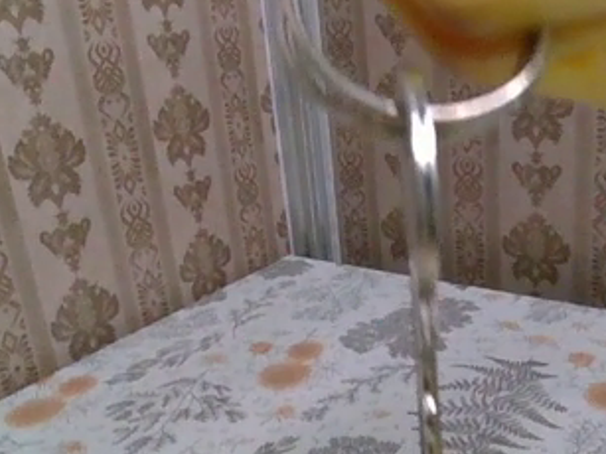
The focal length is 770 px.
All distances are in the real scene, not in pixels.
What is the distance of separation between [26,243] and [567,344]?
427 millimetres

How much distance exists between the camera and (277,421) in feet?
1.689

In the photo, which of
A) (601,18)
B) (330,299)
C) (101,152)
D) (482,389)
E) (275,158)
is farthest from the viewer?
(275,158)

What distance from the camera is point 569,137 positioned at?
662mm

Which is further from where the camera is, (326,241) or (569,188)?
(326,241)

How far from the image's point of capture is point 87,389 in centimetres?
59.2

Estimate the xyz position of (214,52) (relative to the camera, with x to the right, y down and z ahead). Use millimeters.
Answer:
(-82, -163, 752)

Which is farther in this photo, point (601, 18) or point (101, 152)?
point (101, 152)

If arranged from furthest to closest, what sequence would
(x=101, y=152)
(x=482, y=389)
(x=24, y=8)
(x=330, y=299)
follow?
1. (x=330, y=299)
2. (x=101, y=152)
3. (x=24, y=8)
4. (x=482, y=389)

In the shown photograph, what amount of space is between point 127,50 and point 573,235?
0.423 meters

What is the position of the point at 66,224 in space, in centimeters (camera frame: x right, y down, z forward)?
(-19.0, -0.1, 64.4)

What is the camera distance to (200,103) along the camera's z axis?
0.744 m

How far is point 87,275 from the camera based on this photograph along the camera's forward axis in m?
0.664

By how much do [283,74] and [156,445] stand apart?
434mm

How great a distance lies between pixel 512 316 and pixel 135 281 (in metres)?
0.334

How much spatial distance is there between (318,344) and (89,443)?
0.194 metres

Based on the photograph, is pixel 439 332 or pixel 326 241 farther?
pixel 326 241

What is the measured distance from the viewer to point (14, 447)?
0.524 m

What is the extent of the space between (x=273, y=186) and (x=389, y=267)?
15.3 centimetres

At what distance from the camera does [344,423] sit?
502mm

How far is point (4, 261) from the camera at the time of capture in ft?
1.984

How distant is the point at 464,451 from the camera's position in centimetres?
45.5

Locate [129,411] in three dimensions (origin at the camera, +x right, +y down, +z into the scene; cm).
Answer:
(-12.3, 13.2, 55.1)
